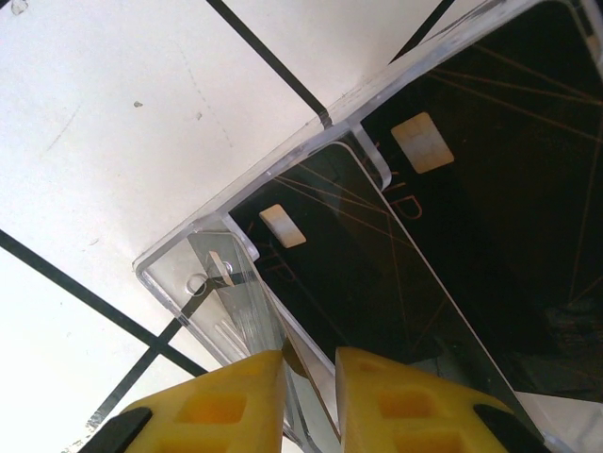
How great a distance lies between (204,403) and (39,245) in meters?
0.080

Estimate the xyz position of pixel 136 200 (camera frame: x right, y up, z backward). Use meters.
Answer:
(-0.054, 0.010, -0.120)

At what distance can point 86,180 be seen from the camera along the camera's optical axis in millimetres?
116

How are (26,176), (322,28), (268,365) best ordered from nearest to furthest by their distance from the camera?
(268,365)
(26,176)
(322,28)

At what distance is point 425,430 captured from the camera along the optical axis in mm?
58

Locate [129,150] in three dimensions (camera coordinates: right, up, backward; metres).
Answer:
(-0.055, 0.026, -0.119)

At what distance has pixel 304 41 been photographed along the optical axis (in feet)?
0.439

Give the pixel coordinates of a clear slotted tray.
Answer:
(203, 275)

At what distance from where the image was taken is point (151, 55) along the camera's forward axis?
11.9 centimetres

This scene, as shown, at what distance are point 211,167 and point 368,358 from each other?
0.081 metres

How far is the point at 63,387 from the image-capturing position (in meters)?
0.118

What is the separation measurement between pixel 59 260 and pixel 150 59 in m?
0.070

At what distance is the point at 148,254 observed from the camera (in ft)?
0.403

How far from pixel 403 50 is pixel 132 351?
14.9 cm

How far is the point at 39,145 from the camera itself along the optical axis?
111 mm

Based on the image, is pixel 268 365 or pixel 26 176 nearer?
pixel 268 365

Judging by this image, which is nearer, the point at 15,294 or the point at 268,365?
the point at 268,365

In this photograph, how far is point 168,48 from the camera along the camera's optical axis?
120mm
